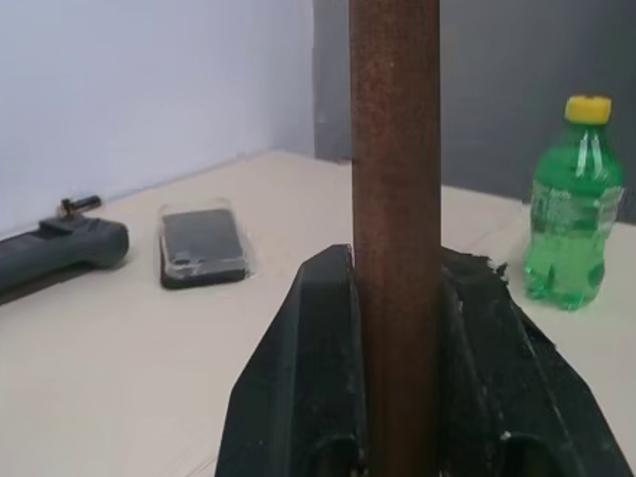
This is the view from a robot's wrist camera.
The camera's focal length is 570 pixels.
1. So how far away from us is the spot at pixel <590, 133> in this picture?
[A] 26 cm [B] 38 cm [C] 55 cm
[B] 38 cm
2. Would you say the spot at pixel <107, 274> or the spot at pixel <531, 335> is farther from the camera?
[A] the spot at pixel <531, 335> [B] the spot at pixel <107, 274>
[B] the spot at pixel <107, 274>
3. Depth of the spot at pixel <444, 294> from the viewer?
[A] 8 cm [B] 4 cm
[A] 8 cm
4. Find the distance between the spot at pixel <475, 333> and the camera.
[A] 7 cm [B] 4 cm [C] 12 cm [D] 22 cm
[A] 7 cm
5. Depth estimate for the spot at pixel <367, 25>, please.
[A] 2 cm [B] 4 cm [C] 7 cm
[C] 7 cm
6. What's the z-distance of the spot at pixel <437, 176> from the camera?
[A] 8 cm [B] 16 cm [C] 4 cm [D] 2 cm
[A] 8 cm
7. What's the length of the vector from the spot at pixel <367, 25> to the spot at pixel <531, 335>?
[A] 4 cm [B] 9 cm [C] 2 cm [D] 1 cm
[A] 4 cm
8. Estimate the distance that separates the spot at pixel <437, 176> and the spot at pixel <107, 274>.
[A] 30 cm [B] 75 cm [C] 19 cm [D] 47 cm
[D] 47 cm
